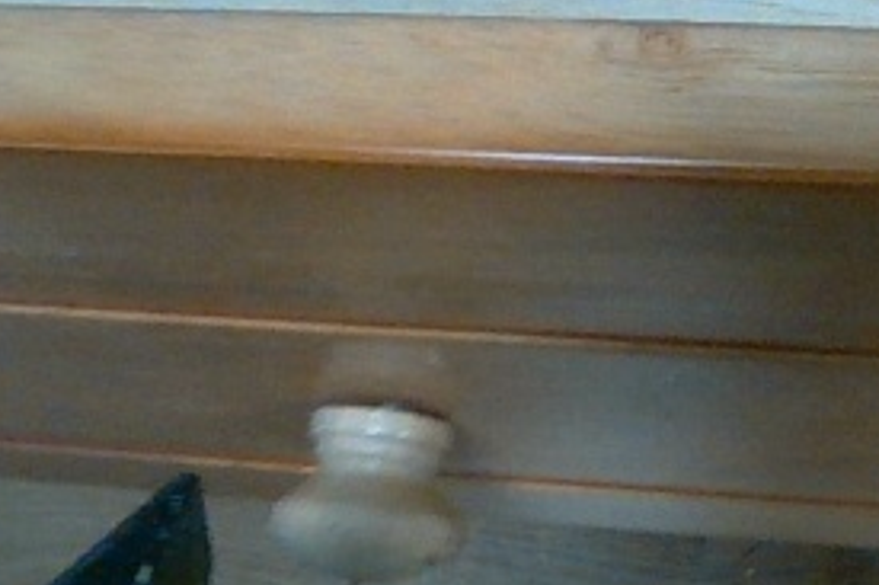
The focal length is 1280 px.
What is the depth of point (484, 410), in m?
0.161
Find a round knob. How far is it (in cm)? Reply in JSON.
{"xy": [372, 519], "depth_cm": 15.1}
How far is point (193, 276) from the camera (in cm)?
12.9
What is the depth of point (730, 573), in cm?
47.5
